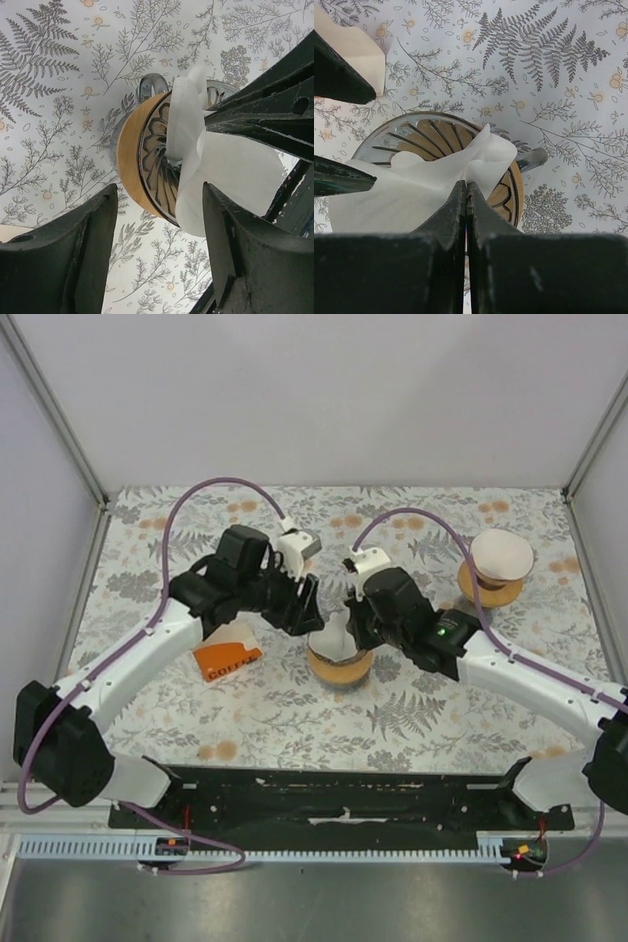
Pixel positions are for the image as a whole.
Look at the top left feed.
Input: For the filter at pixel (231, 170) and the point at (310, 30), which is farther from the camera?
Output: The point at (310, 30)
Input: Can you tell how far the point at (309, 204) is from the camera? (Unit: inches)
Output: 16 in
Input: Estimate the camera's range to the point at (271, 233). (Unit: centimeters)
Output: 8 cm
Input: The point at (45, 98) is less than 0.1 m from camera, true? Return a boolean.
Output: False
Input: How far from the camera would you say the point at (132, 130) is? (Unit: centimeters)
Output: 22 cm
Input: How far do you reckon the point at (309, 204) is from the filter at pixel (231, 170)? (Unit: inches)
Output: 12 in
